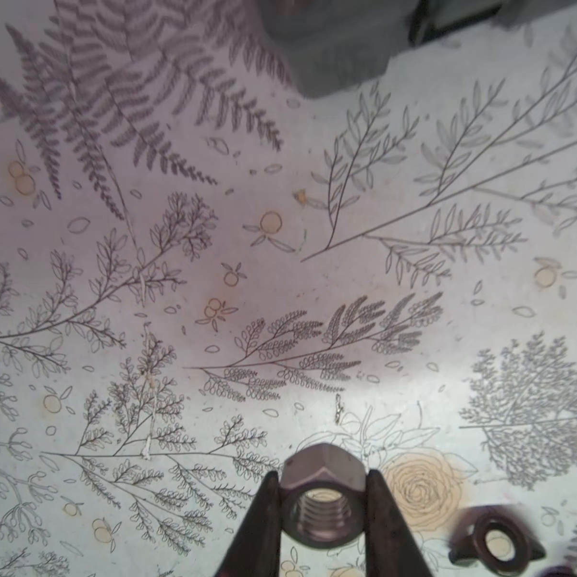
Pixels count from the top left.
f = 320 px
The real-world width of the silver nut located at (323, 520) is close to 2.2 centimetres.
Relative to the camera, the silver nut located at (323, 520) sits at a depth of 9.3 centimetres.
